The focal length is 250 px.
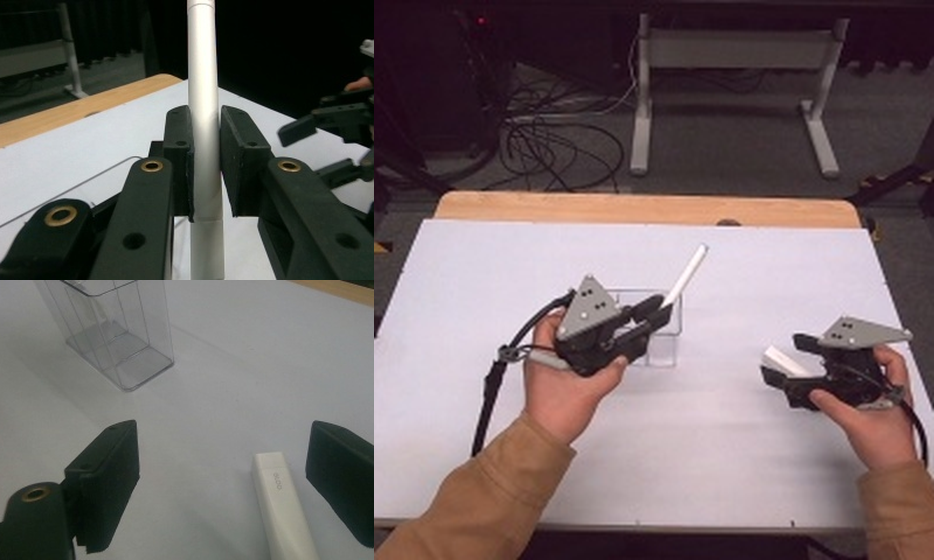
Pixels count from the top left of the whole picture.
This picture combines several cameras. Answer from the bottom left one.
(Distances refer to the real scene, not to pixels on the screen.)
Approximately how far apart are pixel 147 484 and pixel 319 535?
10.9 centimetres

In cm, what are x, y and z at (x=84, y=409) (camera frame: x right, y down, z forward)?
(-8.8, -0.9, 22.1)

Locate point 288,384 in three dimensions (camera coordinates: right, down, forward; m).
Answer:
(0.091, -0.032, 0.225)

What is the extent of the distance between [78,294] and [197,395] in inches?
4.53

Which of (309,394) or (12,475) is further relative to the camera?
(309,394)

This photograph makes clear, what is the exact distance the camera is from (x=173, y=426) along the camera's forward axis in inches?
7.97

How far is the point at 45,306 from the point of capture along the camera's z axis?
0.350m

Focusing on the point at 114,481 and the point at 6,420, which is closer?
the point at 114,481

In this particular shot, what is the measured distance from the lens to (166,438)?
19.6cm

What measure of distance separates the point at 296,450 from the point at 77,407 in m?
0.181

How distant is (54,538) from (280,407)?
0.192 meters

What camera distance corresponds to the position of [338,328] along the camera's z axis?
0.275m

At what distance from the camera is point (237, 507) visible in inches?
6.21

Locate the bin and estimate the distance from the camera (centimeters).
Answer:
(117, 335), 19.1 centimeters

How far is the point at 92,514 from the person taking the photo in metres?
0.066

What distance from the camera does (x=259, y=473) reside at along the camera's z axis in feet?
0.498

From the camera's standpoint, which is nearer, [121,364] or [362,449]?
[362,449]

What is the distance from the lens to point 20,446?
20.0 centimetres
